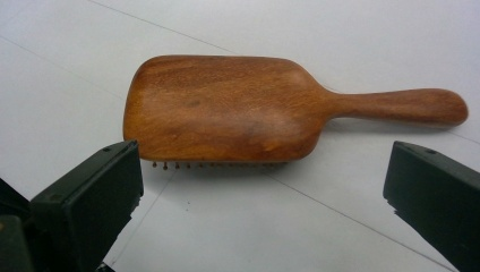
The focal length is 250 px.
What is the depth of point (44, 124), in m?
0.226
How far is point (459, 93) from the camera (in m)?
0.199
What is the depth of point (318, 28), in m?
0.244
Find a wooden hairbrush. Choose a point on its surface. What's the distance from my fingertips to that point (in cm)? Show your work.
Where the fingertips would meet: pixel (259, 150), depth ≈ 11.2 cm
Wooden hairbrush: pixel (226, 107), depth ≈ 15.8 cm
Forward = object depth − fingertip depth = 15.8 − 11.2 = 4.6 cm
Right of the fingertips ≈ -1.7 cm
Down from the fingertips ≈ -2.5 cm
Straight-line distance = √(forward² + right² + down²) = √(4.6² + (-1.7)² + (-2.5)²) = 5.5 cm
